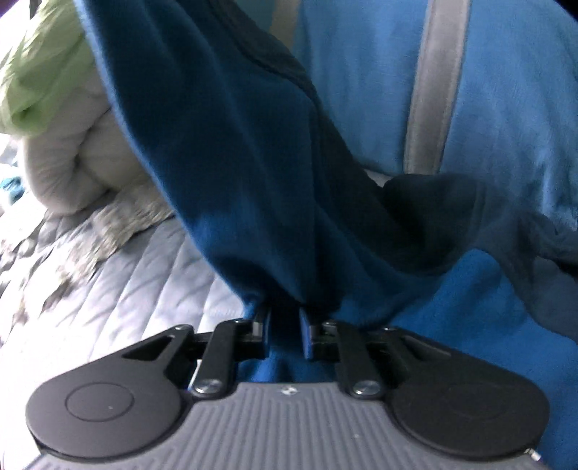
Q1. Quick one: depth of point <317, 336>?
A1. 0.095 m

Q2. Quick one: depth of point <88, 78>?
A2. 0.248 m

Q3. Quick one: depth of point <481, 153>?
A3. 0.181 m

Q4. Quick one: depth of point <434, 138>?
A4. 0.211 m

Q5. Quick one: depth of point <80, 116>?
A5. 0.274 m

